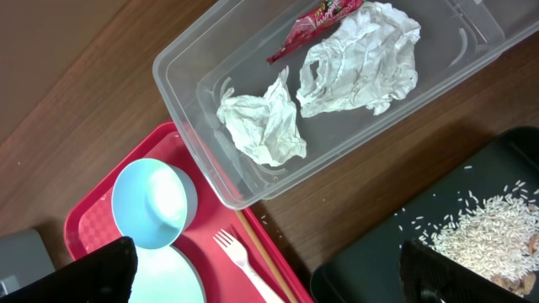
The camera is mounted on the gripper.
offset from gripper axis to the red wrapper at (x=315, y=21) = 0.055 metres right and 0.077 metres up.
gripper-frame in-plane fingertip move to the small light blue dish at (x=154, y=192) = 0.167 metres left and 0.150 metres down.
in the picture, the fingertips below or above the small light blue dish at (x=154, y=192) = Below.
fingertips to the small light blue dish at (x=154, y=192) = 0.347 metres.
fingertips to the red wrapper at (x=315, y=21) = 0.296 metres.
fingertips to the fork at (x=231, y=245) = 0.283 metres.
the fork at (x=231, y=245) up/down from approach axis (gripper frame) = 0.191 metres down.
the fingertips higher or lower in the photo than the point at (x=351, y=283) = Higher.
